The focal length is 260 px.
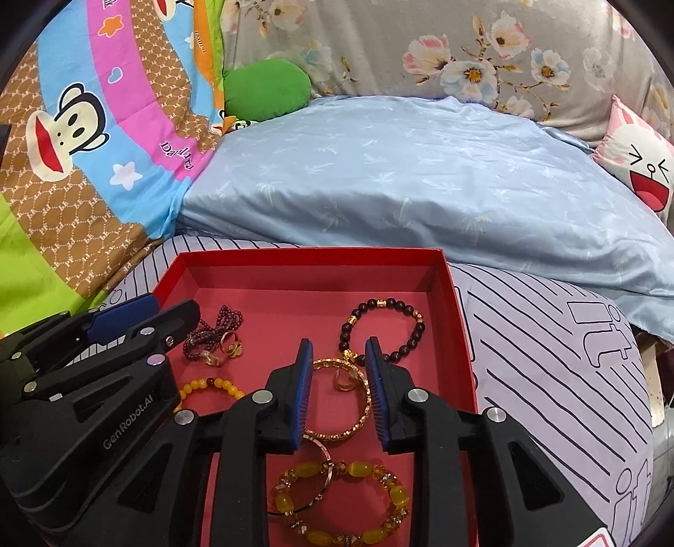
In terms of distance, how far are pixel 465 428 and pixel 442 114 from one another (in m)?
0.820

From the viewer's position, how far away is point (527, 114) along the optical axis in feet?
2.120

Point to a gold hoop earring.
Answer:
(343, 381)

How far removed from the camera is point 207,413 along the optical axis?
15.9cm

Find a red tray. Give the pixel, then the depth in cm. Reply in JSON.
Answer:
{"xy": [308, 255], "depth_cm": 20.7}

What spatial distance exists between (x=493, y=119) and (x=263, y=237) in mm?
786

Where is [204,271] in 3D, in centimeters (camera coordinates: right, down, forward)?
(-13.1, -1.2, 23.2)

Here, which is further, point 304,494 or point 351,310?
point 351,310

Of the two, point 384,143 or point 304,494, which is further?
point 384,143

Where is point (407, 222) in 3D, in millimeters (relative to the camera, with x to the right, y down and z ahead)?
(80, -70, 290)

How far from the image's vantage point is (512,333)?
180 millimetres

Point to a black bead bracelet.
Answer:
[383,330]

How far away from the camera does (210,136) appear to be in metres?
0.521

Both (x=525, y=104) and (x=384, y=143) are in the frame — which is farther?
(x=525, y=104)

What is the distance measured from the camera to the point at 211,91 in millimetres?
541

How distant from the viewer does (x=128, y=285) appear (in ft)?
0.896

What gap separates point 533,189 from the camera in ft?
0.966

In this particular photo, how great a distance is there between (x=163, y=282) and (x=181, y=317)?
109 millimetres

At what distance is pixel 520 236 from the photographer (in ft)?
0.809

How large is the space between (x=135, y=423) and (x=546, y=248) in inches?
14.66
